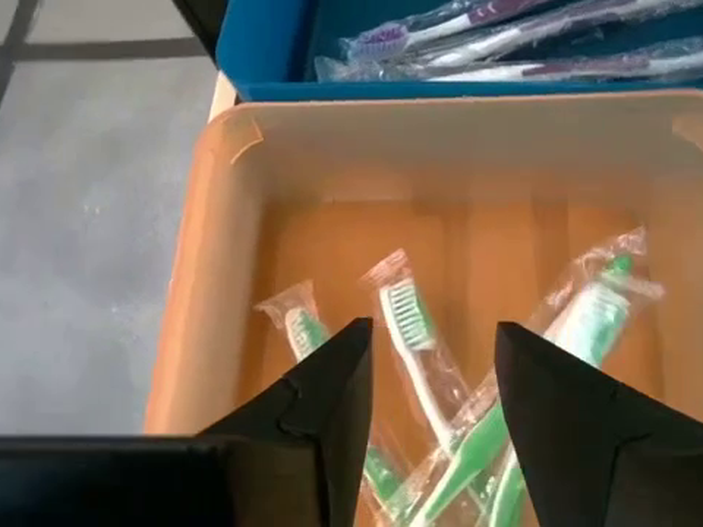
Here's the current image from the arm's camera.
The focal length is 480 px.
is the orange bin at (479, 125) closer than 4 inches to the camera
no
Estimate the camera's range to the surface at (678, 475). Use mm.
45 millimeters
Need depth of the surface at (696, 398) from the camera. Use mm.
155 millimeters
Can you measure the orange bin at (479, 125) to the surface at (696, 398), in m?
0.124 meters
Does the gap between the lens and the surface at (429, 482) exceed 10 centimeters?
yes
